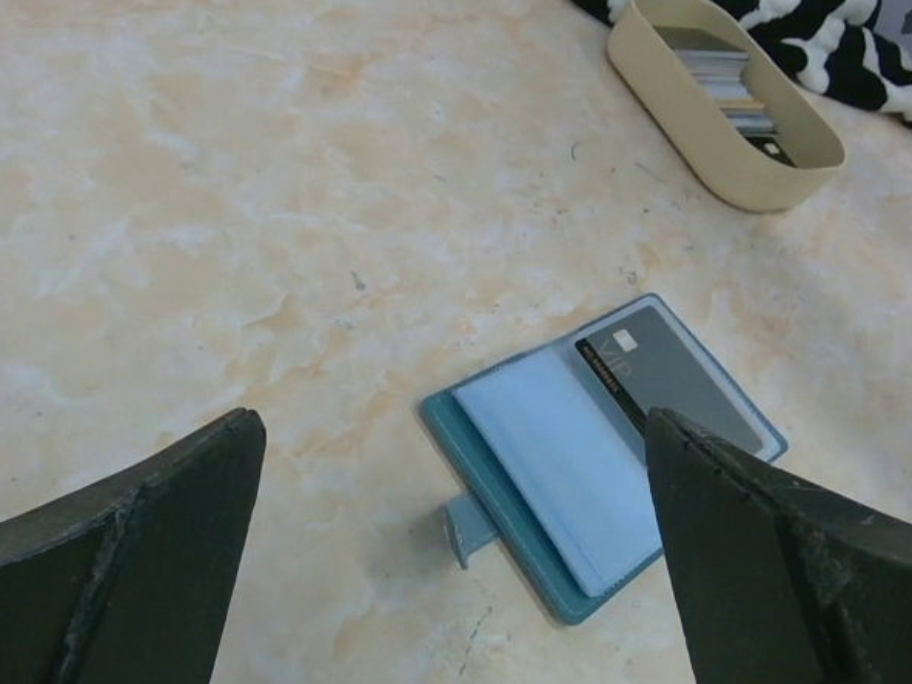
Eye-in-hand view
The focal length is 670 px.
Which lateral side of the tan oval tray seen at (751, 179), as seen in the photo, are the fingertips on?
left
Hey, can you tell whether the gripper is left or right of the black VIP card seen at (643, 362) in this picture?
left
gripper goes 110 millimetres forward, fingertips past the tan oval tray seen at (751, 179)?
no
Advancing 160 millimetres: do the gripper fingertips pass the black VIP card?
yes
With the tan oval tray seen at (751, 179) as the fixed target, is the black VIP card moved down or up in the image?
up
